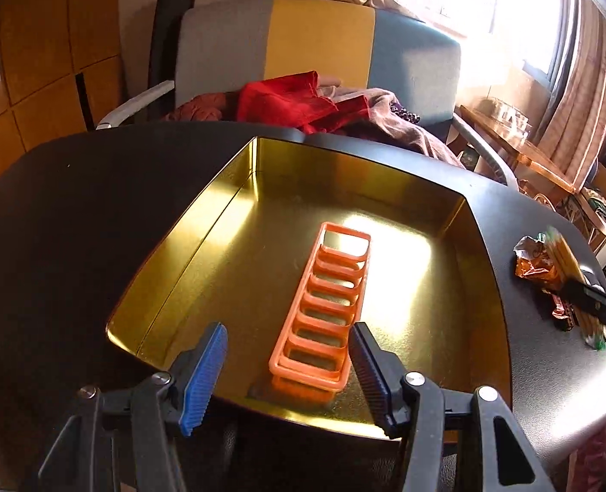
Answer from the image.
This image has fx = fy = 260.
the orange rack at (x=323, y=309) to the gold-lined container at (x=215, y=232) straight line: 135 mm
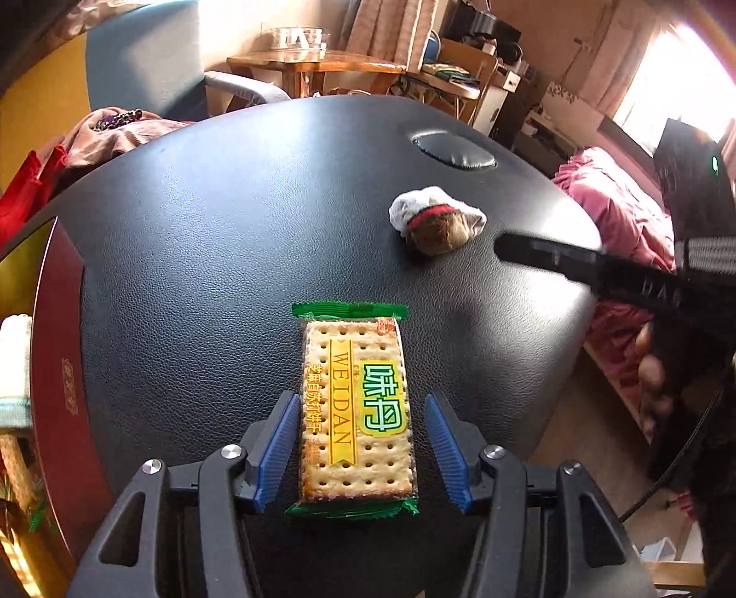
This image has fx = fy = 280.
the spot at pixel (x=529, y=261) to the spot at pixel (x=387, y=267) straight line: 98 mm
